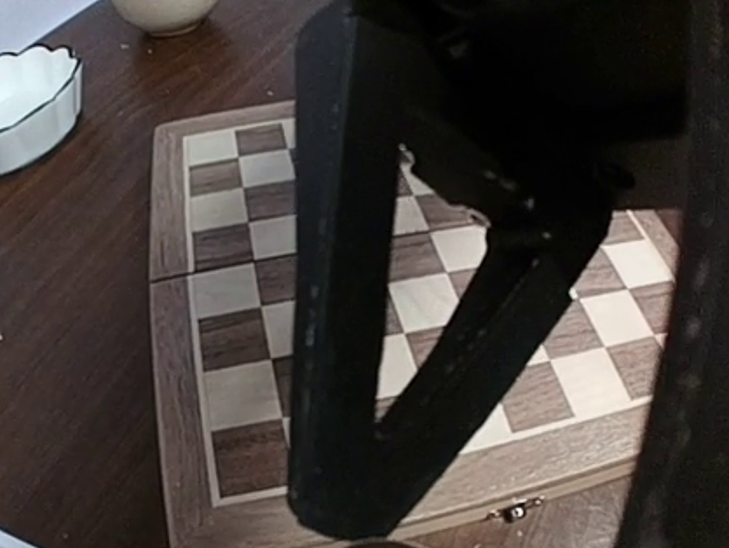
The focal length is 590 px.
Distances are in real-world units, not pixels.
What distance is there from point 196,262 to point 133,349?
56 millimetres

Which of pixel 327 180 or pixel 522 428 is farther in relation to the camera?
pixel 522 428

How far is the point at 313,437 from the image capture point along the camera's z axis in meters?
0.073

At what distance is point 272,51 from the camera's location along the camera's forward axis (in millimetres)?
487

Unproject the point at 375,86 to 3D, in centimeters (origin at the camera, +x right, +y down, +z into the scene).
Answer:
(0.2, -2.6, 8.0)

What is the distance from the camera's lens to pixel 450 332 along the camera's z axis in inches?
3.77

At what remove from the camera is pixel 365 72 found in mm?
79

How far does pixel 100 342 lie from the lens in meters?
0.288

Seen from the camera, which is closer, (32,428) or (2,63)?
(32,428)

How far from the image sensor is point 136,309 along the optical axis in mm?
302

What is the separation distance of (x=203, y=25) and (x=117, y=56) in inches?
3.51

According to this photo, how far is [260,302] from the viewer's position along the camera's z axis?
0.275 meters

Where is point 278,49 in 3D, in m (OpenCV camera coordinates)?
(-0.074, -0.197, 0.487)

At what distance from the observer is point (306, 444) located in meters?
0.073

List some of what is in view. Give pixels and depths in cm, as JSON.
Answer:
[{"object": "board", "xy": [253, 301], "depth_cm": 27.5}]

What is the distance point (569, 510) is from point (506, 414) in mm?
54

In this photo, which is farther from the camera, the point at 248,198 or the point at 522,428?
the point at 248,198

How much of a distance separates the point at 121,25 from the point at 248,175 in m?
0.346
